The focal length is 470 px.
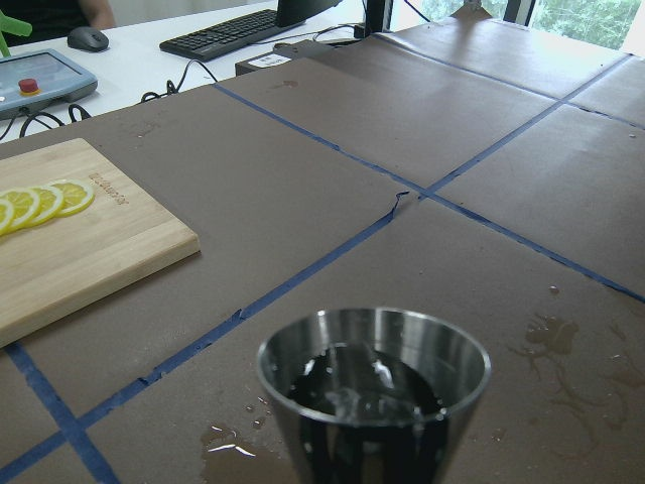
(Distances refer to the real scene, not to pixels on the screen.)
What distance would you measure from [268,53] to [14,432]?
84.8 cm

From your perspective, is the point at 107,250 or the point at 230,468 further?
the point at 107,250

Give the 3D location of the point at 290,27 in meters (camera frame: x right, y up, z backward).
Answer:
(-0.092, 0.615, -1.330)

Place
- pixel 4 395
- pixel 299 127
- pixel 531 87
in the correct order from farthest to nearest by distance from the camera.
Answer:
1. pixel 531 87
2. pixel 299 127
3. pixel 4 395

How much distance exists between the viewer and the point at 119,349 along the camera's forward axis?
335 millimetres

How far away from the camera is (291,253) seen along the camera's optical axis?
0.43 metres

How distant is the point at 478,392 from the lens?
92mm

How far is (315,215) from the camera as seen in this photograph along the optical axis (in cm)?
47.5

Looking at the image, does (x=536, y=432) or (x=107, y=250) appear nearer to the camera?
(x=536, y=432)

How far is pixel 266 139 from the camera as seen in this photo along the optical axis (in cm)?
59.4

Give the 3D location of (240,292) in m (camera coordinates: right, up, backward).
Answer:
(-0.068, -0.040, -0.385)

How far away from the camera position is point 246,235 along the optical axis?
44.3 cm

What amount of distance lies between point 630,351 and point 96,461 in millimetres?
383

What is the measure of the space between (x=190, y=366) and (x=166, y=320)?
0.05 m

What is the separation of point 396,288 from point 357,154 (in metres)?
0.23

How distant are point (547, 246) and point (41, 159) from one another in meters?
0.52

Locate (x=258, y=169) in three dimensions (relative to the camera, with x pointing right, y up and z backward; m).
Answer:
(-0.074, 0.085, -0.536)

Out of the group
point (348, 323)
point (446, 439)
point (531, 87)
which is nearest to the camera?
point (446, 439)

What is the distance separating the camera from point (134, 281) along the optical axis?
38.4 cm

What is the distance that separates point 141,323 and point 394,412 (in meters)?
0.29

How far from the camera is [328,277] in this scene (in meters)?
0.41

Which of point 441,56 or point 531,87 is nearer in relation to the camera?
point 531,87

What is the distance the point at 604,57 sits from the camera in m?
0.96
